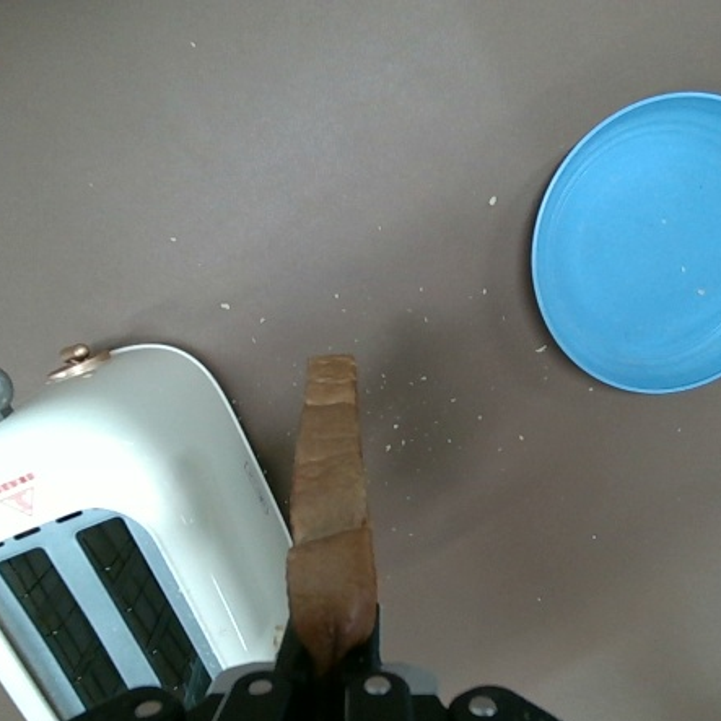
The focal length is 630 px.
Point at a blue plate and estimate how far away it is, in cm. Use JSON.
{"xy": [672, 231], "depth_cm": 44.1}
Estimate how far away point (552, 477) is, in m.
0.487
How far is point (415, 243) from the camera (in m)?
0.434
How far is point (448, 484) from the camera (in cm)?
48.1
